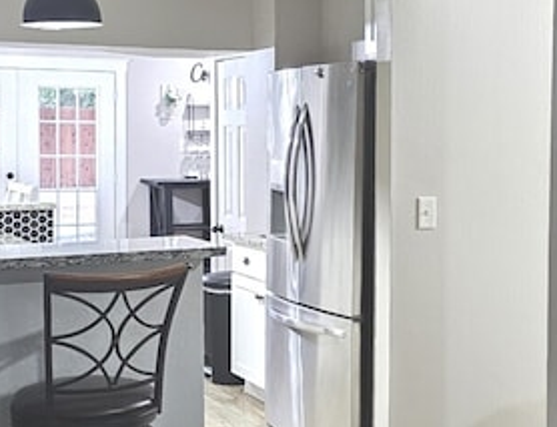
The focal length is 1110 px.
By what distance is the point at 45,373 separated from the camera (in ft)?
11.0

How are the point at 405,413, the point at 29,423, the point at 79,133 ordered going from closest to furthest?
the point at 29,423 < the point at 405,413 < the point at 79,133

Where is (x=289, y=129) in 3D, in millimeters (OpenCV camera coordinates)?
(51, -390, 5125)

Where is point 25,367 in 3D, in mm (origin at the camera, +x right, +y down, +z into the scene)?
(-778, 473, 3403)

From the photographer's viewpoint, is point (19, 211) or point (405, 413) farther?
point (19, 211)

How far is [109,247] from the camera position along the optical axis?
3.62m

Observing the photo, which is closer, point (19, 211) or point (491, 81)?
point (491, 81)

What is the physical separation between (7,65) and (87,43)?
3100 mm

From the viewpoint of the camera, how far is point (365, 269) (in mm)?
4651

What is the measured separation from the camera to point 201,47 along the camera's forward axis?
6.28 m

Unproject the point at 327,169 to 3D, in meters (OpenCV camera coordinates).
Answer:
(0.21, -0.19, 4.75)

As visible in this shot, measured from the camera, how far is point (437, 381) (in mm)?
4542

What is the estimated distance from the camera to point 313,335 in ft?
16.0

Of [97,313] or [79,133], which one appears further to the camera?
[79,133]

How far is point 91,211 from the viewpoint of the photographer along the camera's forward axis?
9.35 m

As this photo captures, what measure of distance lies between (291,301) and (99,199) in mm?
4576

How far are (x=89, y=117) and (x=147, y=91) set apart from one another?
540 millimetres

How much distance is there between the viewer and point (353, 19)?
598cm

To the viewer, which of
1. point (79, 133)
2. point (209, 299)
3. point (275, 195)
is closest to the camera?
point (275, 195)

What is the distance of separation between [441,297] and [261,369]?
6.23 feet

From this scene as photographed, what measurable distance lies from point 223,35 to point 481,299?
2502 millimetres

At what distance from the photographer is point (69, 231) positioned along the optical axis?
9.25m

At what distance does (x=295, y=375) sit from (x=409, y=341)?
2.54ft
